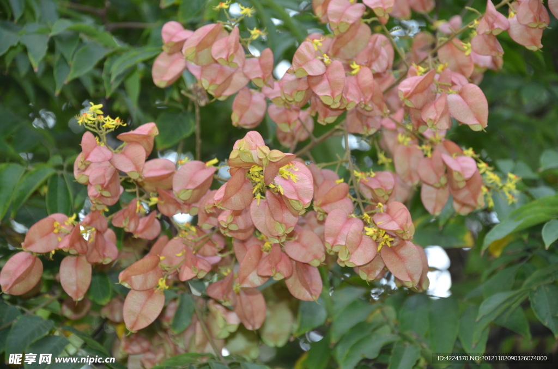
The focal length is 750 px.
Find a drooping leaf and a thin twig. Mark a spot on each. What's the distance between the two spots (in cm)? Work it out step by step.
Drooping leaf: pixel (30, 185), depth ≈ 76.1 cm
Thin twig: pixel (207, 332), depth ≈ 76.3 cm
Difference across the image ≈ 23.4 cm
Depth difference = 76.3 − 76.1 = 0.2 cm
Total distance = √(difference across the image² + depth difference²) = √(23.4² + 0.2²) = 23.4 cm
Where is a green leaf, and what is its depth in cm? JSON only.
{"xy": [444, 324], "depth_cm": 79.4}
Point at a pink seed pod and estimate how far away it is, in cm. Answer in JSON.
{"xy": [273, 216], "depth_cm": 61.3}
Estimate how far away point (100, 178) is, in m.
0.66
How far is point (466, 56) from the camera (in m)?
0.76
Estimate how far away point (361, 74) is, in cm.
71.4
